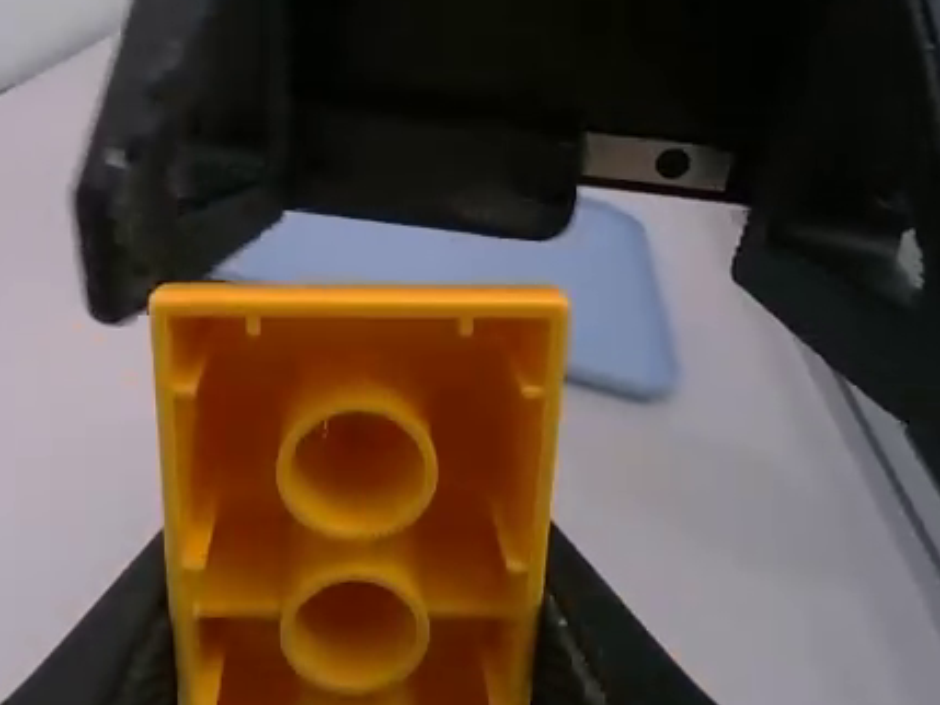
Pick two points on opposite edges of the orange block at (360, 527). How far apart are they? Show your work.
Physical size ≈ 3.0 cm
Endpoints: (167, 527), (546, 527)
Apparent size = 546 - 167 = 379 px
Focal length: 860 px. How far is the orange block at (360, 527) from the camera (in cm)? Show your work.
Distance = focal length · physical size / apparent size = 860 · 3.0 / 379 = 6.8 cm
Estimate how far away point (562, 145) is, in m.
0.141
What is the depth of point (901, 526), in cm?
46.4
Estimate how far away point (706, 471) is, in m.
0.480
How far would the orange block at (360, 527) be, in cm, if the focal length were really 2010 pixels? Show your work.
Distance = focal length · physical size / apparent size = 2010 · 3.0 / 379 = 15.9 cm
